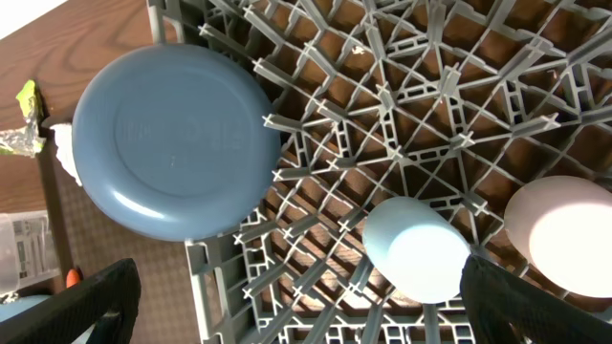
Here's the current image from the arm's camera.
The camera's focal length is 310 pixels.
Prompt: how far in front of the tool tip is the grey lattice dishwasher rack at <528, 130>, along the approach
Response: Around 17.1 centimeters to go.

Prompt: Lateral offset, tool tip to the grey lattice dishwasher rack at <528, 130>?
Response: 18.2 centimeters right to line up with the grey lattice dishwasher rack at <528, 130>.

